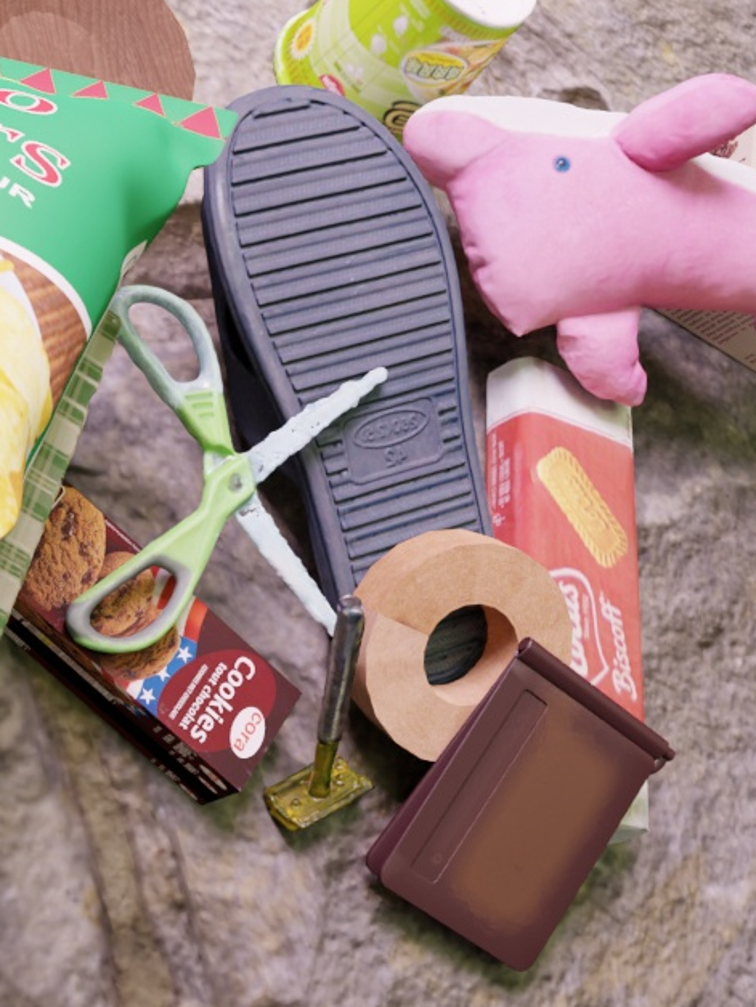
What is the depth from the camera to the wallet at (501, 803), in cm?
60.7
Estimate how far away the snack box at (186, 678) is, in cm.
57.3
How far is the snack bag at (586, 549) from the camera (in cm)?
69.1
